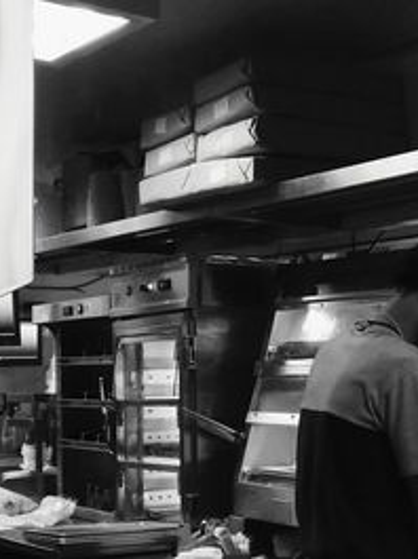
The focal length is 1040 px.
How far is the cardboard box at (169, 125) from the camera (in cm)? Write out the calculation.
Opposite edges: (139, 137), (192, 117)
Physical size ≈ 25.3 cm
Apparent size = sqrt((192 - 139)^2 + (137 - 117)^2) = 57 px
Depth = focal length * physical size / apparent size = 1040 * 25.3 / 57 = 461.6 cm
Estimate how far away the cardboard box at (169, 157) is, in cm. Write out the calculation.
Opposite edges: (142, 167), (195, 146)
Physical size ≈ 24.6 cm
Apparent size = sqrt((195 - 142)^2 + (167 - 146)^2) = 57 px
Depth = focal length * physical size / apparent size = 1040 * 24.6 / 57 = 448.8 cm
